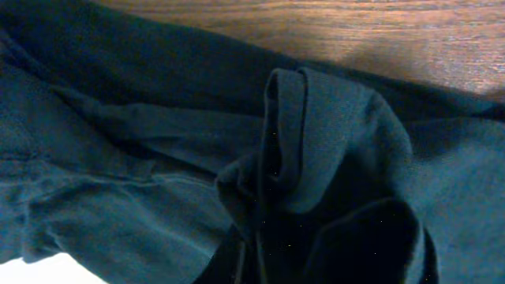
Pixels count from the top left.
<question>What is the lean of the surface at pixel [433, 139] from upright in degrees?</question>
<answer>59 deg</answer>
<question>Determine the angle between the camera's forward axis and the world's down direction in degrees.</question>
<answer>14 deg</answer>
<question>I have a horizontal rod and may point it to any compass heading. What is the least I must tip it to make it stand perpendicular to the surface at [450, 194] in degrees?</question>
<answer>72 deg</answer>
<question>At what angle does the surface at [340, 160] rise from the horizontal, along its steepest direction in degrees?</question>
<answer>40 deg</answer>
